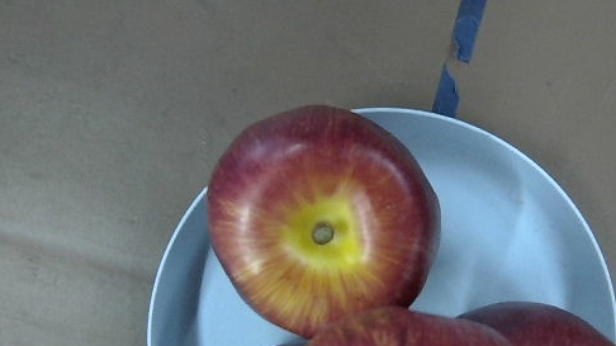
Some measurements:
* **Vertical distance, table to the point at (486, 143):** 2.1 centimeters
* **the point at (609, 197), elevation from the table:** 0.0 centimeters
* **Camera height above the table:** 24.6 centimeters
